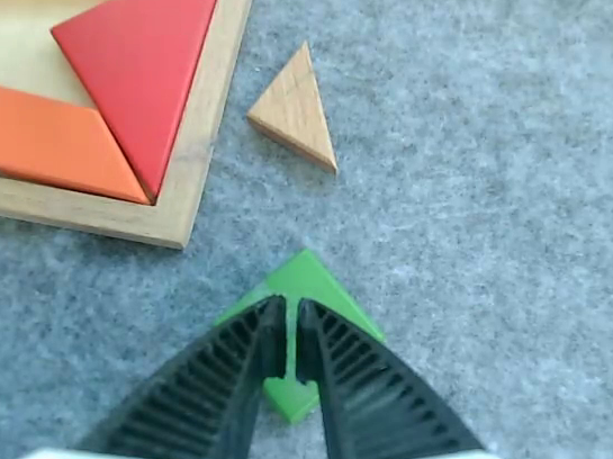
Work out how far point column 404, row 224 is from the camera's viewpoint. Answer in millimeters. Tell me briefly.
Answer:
Point column 404, row 224 has a depth from the camera of 161 millimeters.
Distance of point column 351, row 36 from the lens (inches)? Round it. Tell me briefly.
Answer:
From the viewpoint of this photo, point column 351, row 36 is 7 inches away.
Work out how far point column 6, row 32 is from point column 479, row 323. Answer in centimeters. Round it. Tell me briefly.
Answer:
Taking depth into account, point column 6, row 32 and point column 479, row 323 are 18 centimeters apart.
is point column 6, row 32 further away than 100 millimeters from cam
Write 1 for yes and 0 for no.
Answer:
1
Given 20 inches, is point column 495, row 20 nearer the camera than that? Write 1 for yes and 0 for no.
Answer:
1
